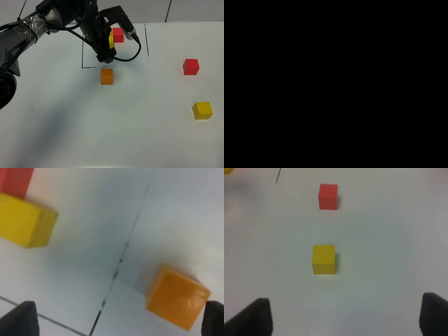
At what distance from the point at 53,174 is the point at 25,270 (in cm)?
11.5

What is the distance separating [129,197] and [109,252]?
0.203 feet

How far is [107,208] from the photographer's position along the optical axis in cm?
23.8

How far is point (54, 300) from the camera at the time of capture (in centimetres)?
26.5

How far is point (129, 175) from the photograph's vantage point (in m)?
0.229

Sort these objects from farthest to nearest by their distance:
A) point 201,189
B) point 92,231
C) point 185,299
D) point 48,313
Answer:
point 48,313 > point 92,231 > point 201,189 > point 185,299

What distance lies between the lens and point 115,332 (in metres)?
0.255

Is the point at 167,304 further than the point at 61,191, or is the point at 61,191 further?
the point at 61,191

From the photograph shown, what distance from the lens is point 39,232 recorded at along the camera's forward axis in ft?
0.753

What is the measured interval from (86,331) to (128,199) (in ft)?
0.514

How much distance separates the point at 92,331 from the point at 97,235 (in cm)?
11.2

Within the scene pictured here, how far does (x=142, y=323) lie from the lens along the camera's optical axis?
247mm

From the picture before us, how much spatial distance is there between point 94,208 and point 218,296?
0.156 m

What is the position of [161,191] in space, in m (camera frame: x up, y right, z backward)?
(0.061, 0.050, -0.225)

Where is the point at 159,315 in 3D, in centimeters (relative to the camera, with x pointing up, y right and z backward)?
(-5.7, 4.3, -20.3)

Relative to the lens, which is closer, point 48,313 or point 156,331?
point 156,331

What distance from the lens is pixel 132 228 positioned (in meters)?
0.235

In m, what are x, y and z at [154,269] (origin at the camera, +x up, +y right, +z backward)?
(-0.019, 0.045, -0.237)

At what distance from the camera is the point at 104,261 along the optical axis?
9.70 inches

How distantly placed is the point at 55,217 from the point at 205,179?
6.29 inches

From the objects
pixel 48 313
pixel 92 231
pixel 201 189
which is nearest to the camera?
pixel 201 189

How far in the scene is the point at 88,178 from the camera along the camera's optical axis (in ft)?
0.779

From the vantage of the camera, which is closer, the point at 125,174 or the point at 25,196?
the point at 125,174
